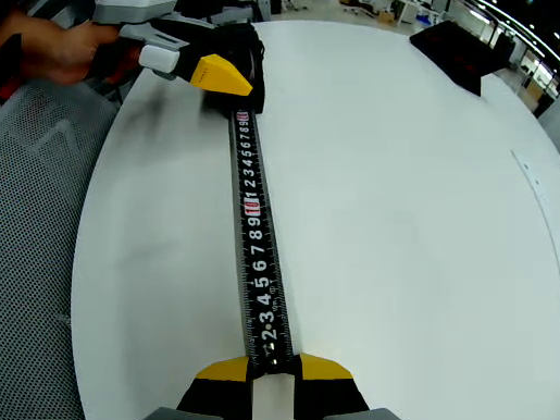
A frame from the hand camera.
Question: Depth estimate for pixel <363, 243>, please. No need to be exact.
Answer: 15cm.

Question: Verify: the case near <244, 59> has smaller depth from the camera than pixel <389, 309>. Return a boolean.
Answer: False

Question: Checking: how far is the case near <244, 59> from pixel <352, 118>? No need to be exact.
Answer: 12cm.

Question: Is pixel <246, 212> more in the foreground than pixel <310, 147>? Return a boolean.
Answer: True

